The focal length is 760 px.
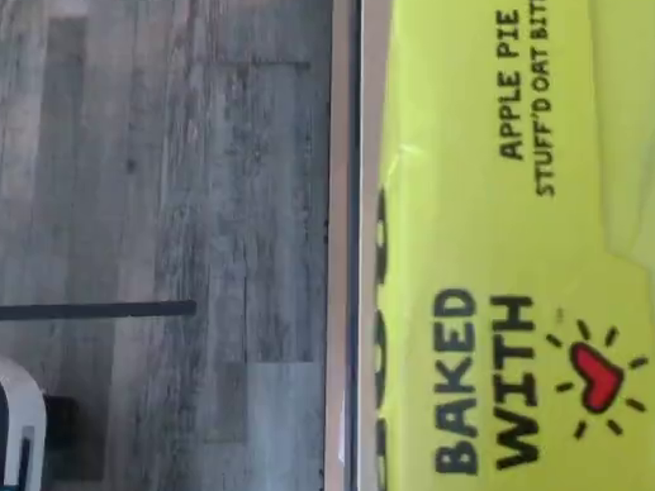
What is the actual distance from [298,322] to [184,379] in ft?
0.536

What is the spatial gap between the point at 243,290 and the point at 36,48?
463 millimetres

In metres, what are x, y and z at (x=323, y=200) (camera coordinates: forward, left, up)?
(1.054, 0.005, 0.062)

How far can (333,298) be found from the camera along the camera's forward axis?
3.098 ft

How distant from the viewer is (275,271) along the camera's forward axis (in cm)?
102.7

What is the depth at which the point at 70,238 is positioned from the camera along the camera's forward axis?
1.030 m

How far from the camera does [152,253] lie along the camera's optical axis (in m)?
1.028

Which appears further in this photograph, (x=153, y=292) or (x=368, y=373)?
(x=153, y=292)

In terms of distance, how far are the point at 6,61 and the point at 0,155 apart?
141 millimetres

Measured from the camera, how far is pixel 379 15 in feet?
1.004

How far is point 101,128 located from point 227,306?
0.310 m

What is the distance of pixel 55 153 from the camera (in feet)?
3.473

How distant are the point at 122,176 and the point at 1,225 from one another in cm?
16.9

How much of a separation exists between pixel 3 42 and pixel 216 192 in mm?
381

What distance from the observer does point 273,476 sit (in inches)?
37.95

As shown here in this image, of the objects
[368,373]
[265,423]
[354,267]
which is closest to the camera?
[368,373]

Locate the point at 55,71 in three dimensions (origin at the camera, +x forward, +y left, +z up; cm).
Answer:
(108.9, 38.5, 24.6)

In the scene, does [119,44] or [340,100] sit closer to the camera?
[340,100]

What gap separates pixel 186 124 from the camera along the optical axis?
1.073 m

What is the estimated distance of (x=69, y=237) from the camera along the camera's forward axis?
1030 millimetres

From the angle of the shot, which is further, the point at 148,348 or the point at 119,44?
the point at 119,44

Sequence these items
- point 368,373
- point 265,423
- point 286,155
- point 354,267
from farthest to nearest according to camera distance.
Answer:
1. point 286,155
2. point 265,423
3. point 354,267
4. point 368,373

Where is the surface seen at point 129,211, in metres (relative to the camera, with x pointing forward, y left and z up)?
(1.041, 0.268, 0.046)
